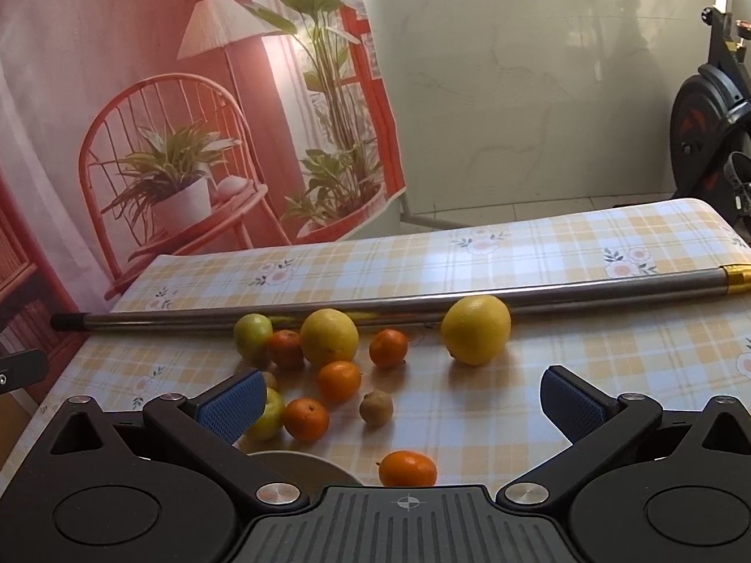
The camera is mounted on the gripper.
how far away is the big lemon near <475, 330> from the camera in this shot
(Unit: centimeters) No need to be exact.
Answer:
around 34 cm
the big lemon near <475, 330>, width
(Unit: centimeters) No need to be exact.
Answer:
around 6 cm
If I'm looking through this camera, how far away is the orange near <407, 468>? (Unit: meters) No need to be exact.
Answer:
around 0.26 m
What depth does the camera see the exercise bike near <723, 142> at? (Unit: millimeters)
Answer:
around 819 mm
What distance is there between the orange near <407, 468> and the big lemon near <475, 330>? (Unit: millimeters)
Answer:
around 128 mm
